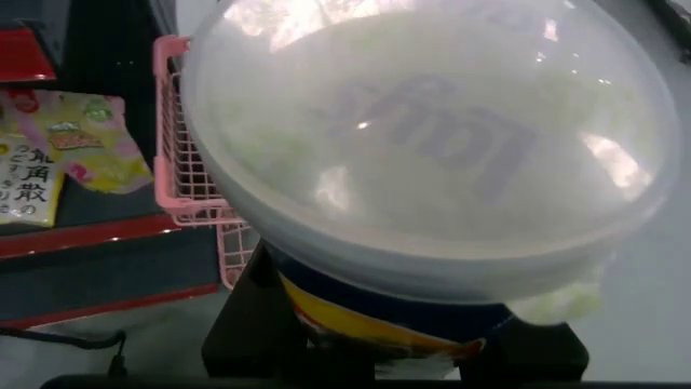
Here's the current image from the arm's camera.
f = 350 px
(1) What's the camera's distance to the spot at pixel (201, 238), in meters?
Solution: 1.026 m from the camera.
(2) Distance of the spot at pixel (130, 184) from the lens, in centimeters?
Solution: Roughly 64.8 cm.
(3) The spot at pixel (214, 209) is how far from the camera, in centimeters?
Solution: 48.8 cm.
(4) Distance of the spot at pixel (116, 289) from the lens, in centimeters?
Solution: That's 95.2 cm.
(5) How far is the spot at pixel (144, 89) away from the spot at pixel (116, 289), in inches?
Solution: My estimate is 25.4 in.
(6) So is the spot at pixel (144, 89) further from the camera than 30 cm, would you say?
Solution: Yes
